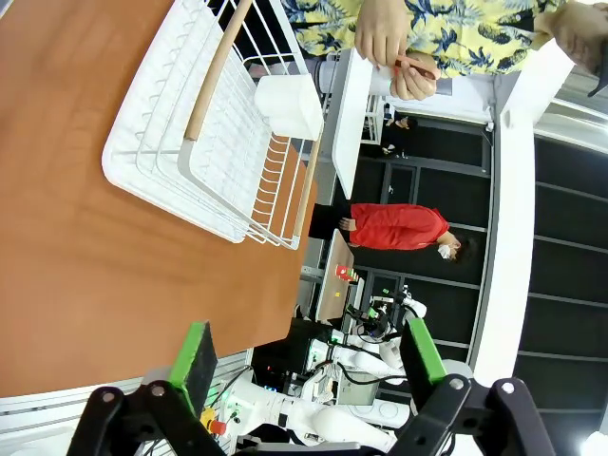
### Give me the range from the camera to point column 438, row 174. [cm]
approx. 526.7 centimetres

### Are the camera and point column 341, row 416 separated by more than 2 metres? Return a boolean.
false

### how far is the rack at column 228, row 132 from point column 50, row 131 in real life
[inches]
approx. 15.0 inches

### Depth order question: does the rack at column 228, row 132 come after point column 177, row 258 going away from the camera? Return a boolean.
true

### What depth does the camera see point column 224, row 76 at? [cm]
approx. 57.2 centimetres

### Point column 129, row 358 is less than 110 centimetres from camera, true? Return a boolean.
true

